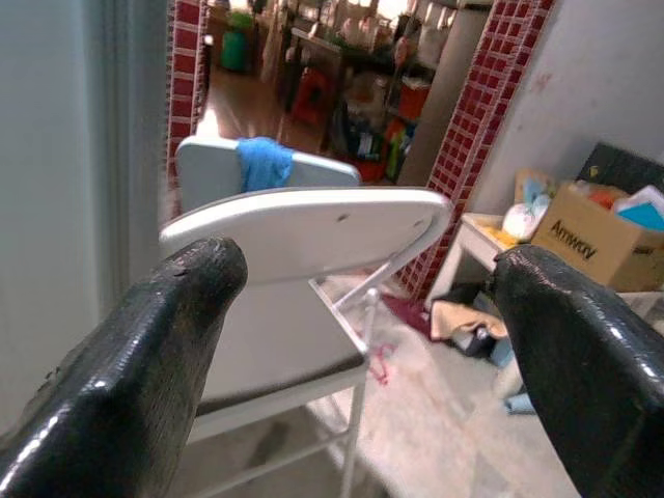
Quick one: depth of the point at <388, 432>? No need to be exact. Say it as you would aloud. one hundred fourteen centimetres
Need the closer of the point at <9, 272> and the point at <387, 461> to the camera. the point at <9, 272>
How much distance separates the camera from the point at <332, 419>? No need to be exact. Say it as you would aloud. ninety-five centimetres
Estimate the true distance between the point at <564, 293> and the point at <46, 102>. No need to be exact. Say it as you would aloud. twenty-nine centimetres
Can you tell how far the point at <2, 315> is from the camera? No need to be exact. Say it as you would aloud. thirty centimetres
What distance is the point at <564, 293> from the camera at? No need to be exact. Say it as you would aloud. eight centimetres
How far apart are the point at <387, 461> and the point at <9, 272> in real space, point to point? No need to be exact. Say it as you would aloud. one hundred one centimetres
